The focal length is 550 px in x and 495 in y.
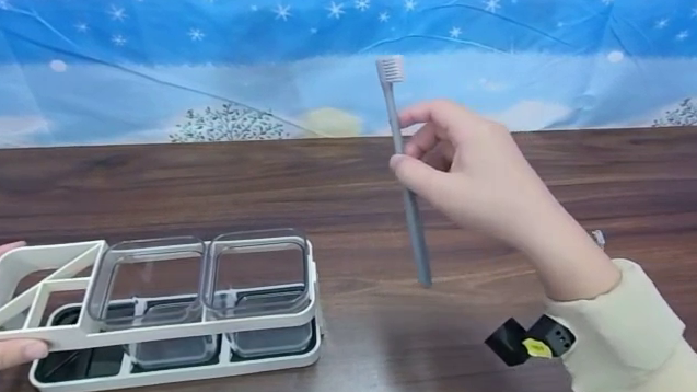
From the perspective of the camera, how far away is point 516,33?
61.1cm

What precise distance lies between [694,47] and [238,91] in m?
0.549

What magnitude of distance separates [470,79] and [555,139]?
0.501 feet

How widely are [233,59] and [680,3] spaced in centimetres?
50.4

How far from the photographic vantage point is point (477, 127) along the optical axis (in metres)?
0.324

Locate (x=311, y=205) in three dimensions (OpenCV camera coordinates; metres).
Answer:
(-0.040, 0.011, 0.608)

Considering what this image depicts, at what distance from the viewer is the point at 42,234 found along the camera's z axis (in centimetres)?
58.9

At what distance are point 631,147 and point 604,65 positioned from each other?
12.9cm

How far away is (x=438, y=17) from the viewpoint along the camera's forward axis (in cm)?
58.8

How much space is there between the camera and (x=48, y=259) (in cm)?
43.3

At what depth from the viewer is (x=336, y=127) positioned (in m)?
0.679

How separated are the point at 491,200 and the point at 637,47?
446 millimetres

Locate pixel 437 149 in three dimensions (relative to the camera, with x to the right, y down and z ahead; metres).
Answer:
(0.062, -0.037, 0.377)

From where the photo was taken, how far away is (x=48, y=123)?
655mm

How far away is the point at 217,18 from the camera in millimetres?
568

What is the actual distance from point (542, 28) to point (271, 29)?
0.308m

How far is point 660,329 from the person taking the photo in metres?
0.303

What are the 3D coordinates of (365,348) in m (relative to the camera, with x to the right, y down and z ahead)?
(0.016, 0.148, 0.490)
